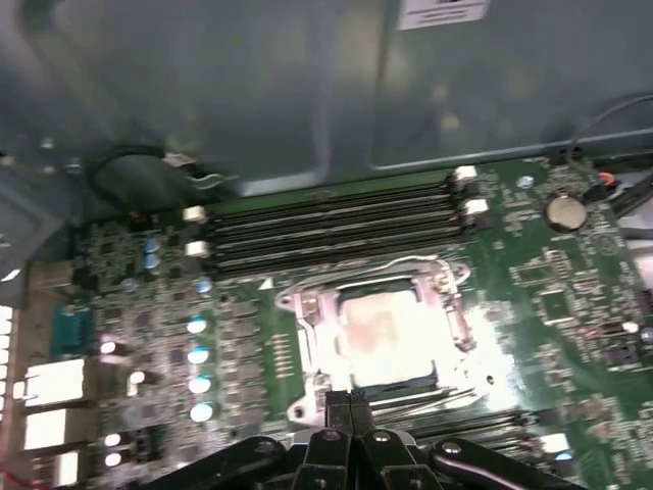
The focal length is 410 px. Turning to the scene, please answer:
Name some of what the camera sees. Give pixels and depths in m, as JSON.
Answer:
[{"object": "cpu cover", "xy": [450, 306], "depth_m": 0.205}]

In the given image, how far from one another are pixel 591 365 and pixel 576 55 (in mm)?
146

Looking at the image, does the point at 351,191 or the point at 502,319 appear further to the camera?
the point at 351,191

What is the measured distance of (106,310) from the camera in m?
0.211

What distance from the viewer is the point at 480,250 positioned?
22.1 centimetres

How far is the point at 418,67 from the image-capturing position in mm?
161

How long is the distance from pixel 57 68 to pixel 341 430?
0.147 metres

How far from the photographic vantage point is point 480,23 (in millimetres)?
145

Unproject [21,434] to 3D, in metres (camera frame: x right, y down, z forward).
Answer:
(-0.126, 0.077, 0.167)

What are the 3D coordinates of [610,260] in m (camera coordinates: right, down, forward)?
(0.156, 0.006, 0.218)

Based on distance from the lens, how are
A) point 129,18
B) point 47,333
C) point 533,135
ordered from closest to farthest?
point 129,18
point 47,333
point 533,135

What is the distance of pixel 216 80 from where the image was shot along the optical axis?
0.152m

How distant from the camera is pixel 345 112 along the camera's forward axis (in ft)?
0.593

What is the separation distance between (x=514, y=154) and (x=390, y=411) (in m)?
0.162

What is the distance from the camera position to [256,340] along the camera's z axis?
20.5 cm

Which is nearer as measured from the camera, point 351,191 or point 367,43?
point 367,43

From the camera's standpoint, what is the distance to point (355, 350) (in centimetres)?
19.7

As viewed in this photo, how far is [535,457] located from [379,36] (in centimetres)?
18.9
